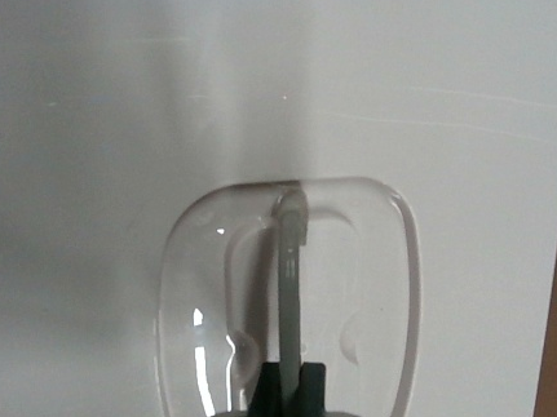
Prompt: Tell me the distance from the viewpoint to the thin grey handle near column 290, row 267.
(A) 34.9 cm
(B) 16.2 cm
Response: (B)

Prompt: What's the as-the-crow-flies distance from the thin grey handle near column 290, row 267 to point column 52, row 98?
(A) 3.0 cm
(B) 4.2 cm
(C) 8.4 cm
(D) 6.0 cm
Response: (C)

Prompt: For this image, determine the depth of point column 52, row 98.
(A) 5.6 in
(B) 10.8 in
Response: (A)

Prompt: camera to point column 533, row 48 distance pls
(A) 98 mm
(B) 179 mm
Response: (B)

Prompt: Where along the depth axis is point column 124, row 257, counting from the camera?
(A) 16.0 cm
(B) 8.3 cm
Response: (A)

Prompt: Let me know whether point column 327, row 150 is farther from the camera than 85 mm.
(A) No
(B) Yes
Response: (B)

